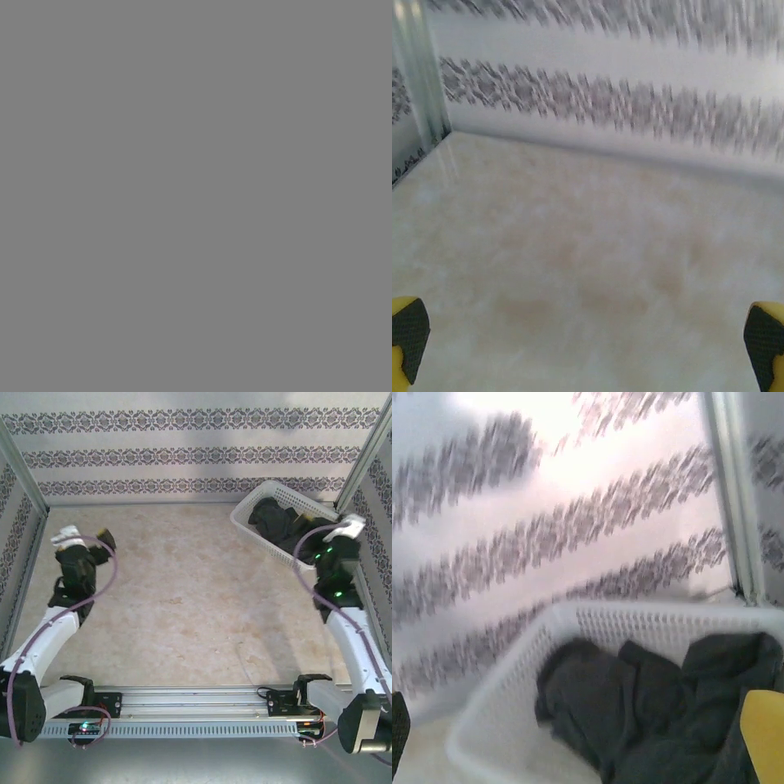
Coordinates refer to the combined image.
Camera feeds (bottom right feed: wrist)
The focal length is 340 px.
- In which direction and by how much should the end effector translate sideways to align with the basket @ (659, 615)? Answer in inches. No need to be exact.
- right 4 inches
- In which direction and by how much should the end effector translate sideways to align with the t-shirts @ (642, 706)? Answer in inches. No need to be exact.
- right 3 inches
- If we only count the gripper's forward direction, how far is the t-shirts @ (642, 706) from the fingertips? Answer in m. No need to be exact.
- 0.22 metres
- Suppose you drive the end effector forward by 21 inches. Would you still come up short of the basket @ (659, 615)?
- no
